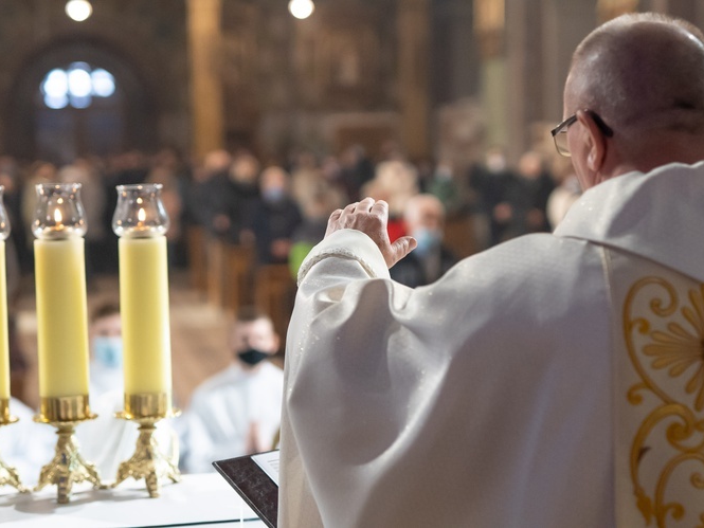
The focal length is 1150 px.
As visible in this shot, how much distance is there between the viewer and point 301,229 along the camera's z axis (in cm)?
1120

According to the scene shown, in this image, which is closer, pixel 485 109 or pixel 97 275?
pixel 97 275

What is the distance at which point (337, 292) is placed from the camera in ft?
5.65

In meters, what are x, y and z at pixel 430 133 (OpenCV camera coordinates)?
(1.66, -2.77, 24.37)

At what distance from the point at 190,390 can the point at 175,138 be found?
50.0 feet

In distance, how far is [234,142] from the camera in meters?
23.3

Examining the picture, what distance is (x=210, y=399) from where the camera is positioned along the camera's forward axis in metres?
6.86

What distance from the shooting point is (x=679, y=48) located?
162cm

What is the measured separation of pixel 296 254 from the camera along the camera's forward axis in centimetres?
983

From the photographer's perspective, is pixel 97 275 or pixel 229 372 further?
pixel 97 275

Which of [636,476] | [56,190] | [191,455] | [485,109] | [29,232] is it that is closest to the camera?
[636,476]

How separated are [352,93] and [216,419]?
17.8 metres

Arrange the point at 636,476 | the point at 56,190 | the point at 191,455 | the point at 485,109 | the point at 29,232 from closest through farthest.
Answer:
the point at 636,476
the point at 56,190
the point at 191,455
the point at 29,232
the point at 485,109

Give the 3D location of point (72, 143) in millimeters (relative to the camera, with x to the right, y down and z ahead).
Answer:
(-5889, -2543, 24121)

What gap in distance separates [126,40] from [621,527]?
22684 millimetres

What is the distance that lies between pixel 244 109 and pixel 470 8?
492cm

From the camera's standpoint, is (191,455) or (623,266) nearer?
(623,266)

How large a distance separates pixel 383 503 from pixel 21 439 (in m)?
4.14

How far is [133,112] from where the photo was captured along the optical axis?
78.4 feet

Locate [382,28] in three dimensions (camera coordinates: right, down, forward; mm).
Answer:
(643, -4949, 24053)

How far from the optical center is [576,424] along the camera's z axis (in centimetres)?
153

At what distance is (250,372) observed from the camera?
22.8 ft

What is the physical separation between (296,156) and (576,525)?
1977 centimetres
